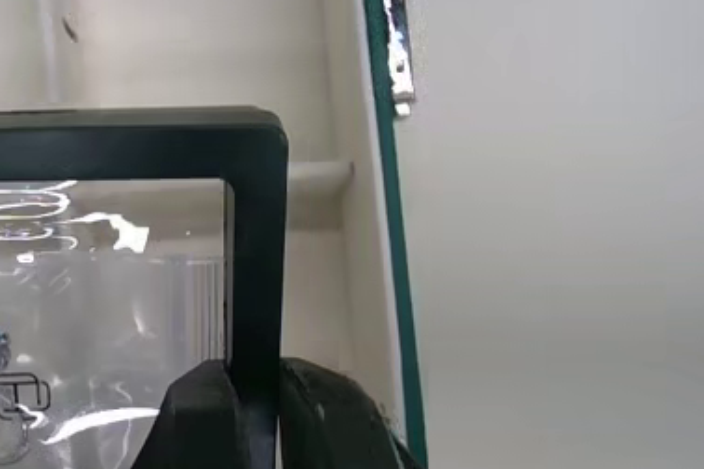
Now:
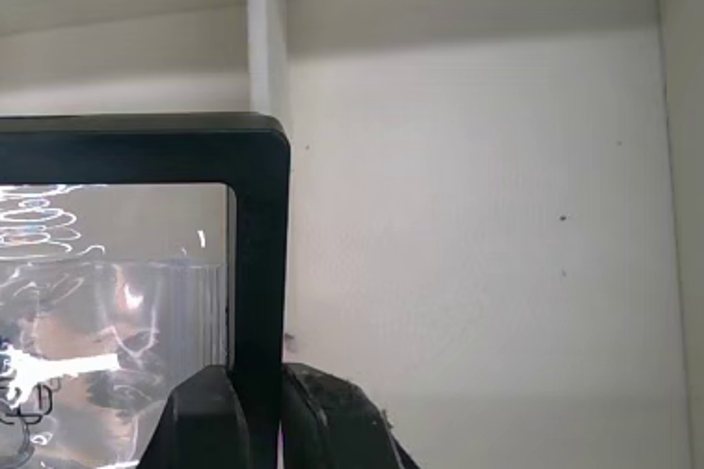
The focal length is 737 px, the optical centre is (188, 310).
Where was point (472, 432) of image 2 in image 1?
[200, 104]
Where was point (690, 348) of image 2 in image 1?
[325, 33]
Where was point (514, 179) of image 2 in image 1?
out of view
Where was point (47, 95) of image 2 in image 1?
out of view
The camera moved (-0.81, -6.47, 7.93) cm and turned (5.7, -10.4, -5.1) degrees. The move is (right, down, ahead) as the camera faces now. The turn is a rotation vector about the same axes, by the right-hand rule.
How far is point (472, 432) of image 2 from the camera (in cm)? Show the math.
Match in image 1: (200, 104)
Lens distortion: small
Corrected for the turn = (200, 104) rotated by (-5.7, 10.4, 5.1) degrees = (349, 186)
Parallax in y = 186 − 432 = -246 px
Pixels from centre = 186 − 310 = -124 px
Depth = (focal length × move down − pixels from centre × move ahead) ÷ parallax = (737 × (-6.47) − (-124) × 7.93) ÷ (-246) = (-4768.39 − (-983.32)) ÷ (-246) = -3785.07 ÷ (-246) = 15.4 cm
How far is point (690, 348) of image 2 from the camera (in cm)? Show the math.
Match in image 1: (325, 33)
Lens distortion: too large to triangulate
Depth ≈ 14.0 cm
